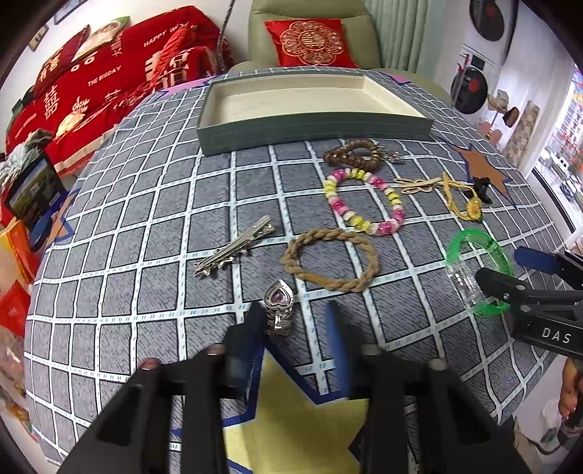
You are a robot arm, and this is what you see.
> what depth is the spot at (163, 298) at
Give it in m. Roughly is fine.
0.13 m
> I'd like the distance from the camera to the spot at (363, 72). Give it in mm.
461 mm
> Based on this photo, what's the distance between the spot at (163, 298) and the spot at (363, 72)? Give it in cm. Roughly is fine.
68 cm
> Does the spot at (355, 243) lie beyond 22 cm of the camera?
no
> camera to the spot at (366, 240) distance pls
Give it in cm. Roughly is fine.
15 cm
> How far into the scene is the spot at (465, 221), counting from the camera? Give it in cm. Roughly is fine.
17 cm
